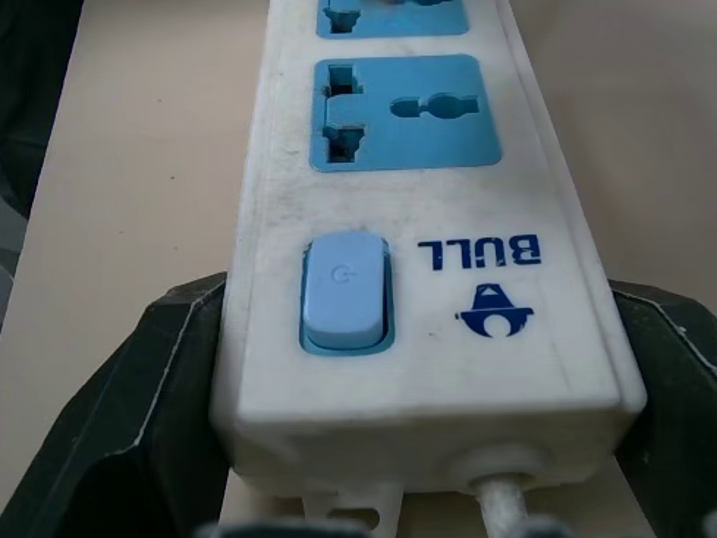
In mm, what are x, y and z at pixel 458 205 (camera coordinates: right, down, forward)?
(15, -10, 88)

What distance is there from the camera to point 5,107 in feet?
2.73

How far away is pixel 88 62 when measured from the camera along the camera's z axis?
7.99 inches

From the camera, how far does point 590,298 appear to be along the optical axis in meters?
0.08

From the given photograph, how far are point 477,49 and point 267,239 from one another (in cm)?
6.1

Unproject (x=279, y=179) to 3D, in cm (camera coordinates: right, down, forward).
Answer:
(-1.3, -1.5, 9.4)

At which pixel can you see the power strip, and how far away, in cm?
(409,166), 9.4 cm

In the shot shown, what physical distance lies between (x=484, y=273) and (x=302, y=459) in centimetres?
3.5

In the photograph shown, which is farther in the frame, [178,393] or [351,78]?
[351,78]

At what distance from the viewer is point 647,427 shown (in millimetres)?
75

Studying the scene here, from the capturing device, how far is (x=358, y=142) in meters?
0.10

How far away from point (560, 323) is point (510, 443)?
17 millimetres

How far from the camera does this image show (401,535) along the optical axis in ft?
0.33

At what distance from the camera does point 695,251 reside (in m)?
0.13

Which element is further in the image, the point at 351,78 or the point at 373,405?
the point at 351,78

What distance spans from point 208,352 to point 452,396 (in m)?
0.03

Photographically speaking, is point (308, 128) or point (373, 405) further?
point (308, 128)

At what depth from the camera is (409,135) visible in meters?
0.10
